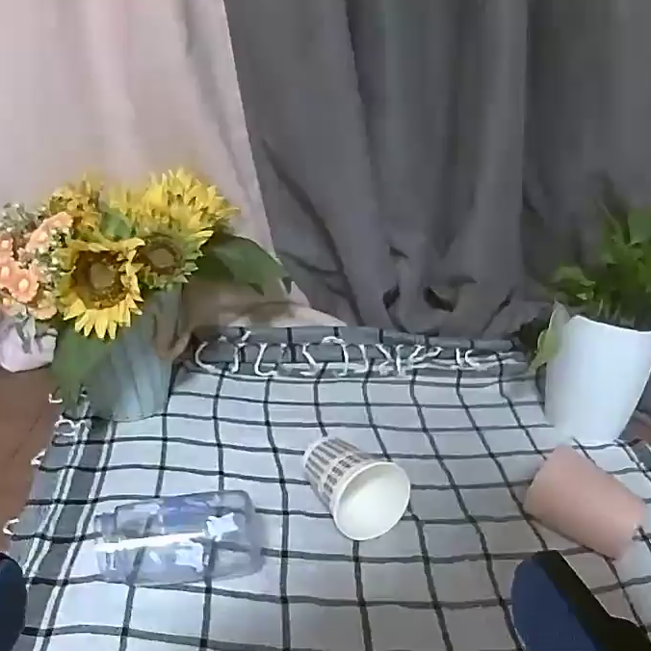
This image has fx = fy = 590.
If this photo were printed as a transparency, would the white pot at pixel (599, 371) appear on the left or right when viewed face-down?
left
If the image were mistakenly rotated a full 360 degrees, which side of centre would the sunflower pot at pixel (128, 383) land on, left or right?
left
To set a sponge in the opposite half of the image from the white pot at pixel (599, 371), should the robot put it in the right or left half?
left
